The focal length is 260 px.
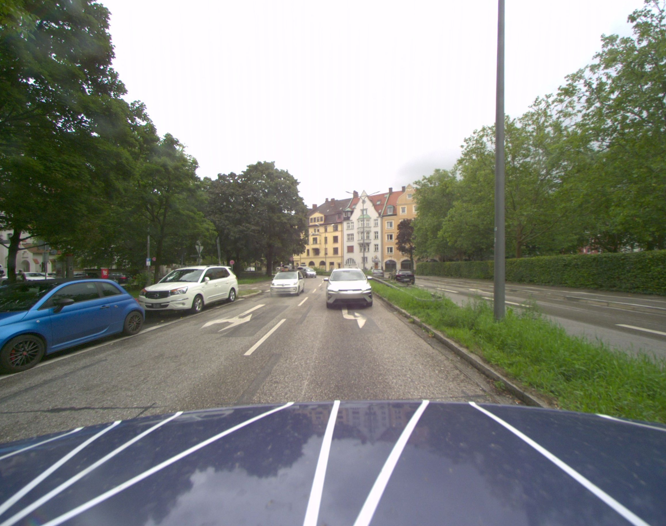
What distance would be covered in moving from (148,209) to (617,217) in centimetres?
2661

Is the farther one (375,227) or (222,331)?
(375,227)

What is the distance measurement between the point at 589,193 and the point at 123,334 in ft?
70.5

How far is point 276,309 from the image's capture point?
35.7 ft

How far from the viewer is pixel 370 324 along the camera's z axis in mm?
7467

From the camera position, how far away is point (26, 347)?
438cm

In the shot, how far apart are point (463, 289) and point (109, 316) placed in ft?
60.8

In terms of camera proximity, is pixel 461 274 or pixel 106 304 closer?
pixel 106 304

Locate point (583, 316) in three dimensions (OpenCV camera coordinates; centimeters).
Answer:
(802, 172, 819)

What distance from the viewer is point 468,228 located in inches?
912

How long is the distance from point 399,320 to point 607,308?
328 inches

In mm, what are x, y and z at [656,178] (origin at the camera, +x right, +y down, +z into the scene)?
(14836, -3888, 11865)

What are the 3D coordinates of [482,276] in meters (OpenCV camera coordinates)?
(14.02, 1.30, 24.29)

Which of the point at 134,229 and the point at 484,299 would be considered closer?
the point at 484,299

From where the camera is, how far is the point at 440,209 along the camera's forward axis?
123 ft

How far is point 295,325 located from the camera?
7773 millimetres

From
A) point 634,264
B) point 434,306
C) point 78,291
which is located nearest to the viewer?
point 78,291

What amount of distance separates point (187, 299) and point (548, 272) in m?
20.3

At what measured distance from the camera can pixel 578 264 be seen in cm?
1434

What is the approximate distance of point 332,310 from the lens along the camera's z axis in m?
10.2

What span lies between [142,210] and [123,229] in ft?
5.36

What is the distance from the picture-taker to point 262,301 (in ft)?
45.1

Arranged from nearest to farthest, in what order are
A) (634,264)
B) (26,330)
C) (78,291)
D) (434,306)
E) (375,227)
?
(26,330) < (78,291) < (434,306) < (634,264) < (375,227)
